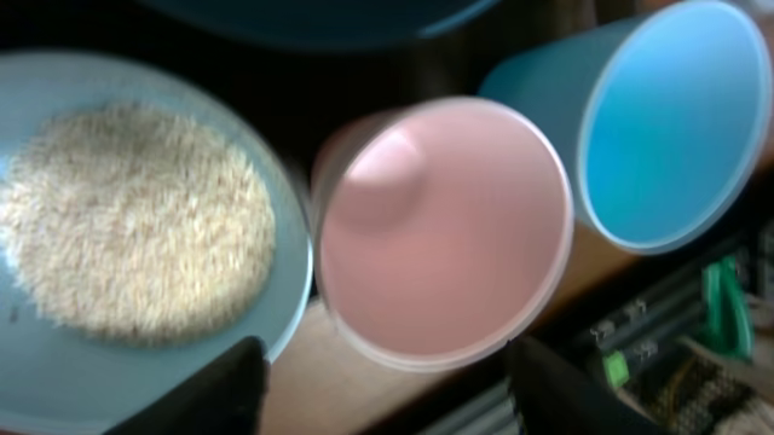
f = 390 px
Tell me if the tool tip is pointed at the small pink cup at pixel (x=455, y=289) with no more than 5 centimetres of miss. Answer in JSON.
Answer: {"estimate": true}
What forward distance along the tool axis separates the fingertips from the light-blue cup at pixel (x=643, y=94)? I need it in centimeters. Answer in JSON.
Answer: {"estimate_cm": 9.2}
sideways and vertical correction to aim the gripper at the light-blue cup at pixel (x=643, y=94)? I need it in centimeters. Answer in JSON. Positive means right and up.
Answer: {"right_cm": 10.2, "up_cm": 4.8}
